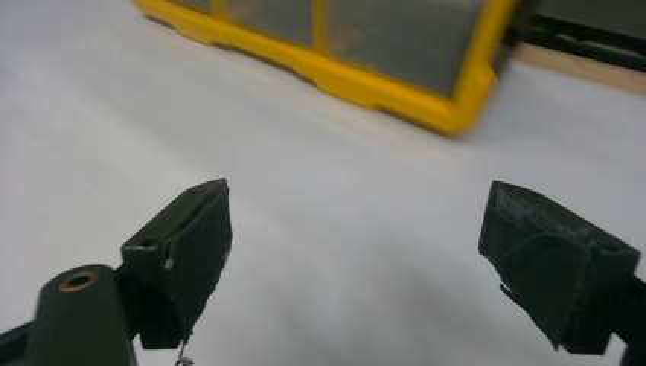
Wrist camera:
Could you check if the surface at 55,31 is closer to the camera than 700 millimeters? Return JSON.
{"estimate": true}

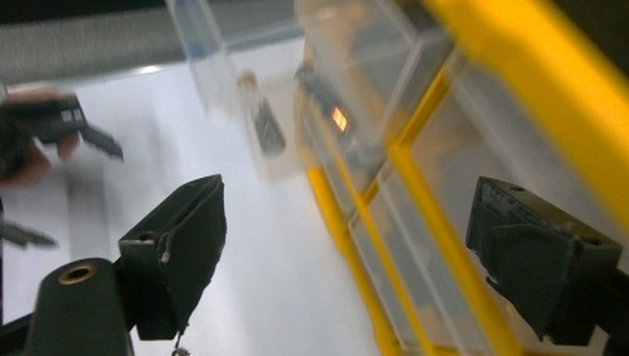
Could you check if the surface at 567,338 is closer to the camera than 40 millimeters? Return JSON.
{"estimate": false}

